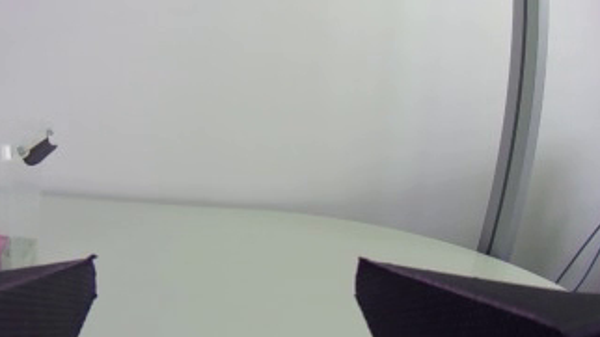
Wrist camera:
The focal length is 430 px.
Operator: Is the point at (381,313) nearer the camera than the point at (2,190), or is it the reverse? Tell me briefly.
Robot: the point at (381,313)
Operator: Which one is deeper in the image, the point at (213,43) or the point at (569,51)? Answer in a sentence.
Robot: The point at (569,51) is deeper.
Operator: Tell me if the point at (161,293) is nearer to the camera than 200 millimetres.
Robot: Nope.
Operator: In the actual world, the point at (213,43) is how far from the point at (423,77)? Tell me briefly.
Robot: Best guess: 439 millimetres.
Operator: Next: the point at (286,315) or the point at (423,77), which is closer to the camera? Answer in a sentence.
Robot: That would be the point at (286,315).
